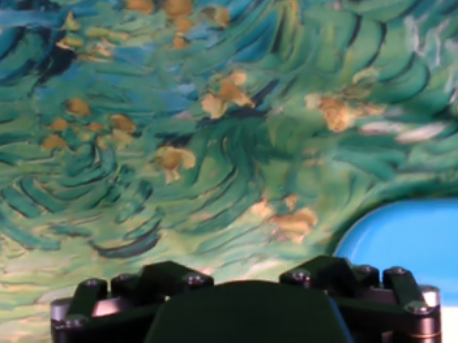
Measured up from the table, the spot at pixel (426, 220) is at 0.7 in.
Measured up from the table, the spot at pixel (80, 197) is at 0.0 in.
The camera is 12.9 in above the table.
